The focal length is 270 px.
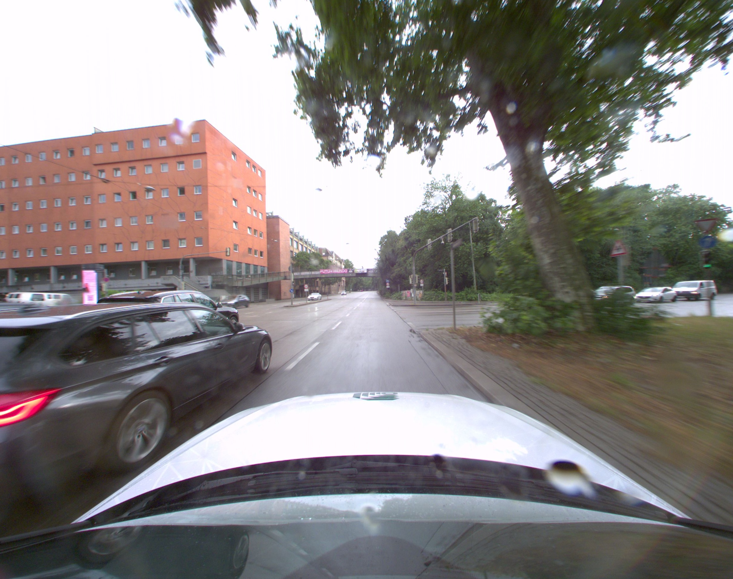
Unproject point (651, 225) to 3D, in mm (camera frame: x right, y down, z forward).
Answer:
(51418, -11334, 50282)

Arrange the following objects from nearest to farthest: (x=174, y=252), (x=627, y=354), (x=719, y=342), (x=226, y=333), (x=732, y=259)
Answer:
1. (x=226, y=333)
2. (x=627, y=354)
3. (x=719, y=342)
4. (x=174, y=252)
5. (x=732, y=259)

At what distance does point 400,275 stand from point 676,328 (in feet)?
133

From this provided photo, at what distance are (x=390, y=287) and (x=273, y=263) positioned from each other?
1220 inches

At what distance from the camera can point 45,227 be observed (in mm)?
46381

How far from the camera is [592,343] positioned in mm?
6527

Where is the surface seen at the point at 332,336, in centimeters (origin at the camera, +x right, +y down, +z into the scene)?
(-135, 165, 952)

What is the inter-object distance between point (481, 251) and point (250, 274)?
41331 millimetres

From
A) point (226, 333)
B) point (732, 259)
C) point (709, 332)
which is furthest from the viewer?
point (732, 259)

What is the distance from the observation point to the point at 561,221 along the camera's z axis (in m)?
8.15

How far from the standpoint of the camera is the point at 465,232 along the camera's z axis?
4627cm

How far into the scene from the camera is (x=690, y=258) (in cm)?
4577

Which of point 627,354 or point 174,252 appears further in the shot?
point 174,252

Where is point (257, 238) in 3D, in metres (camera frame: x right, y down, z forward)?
(-22.83, -9.74, 54.93)

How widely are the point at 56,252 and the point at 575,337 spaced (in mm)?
68883

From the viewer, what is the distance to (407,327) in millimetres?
11565

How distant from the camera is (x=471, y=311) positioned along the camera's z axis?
65.8ft

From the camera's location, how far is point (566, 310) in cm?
761

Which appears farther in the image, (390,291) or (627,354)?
(390,291)

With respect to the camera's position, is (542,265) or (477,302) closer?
(542,265)

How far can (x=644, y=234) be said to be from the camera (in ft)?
141

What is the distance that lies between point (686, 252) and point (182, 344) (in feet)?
231

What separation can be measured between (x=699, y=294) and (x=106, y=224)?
3023 inches
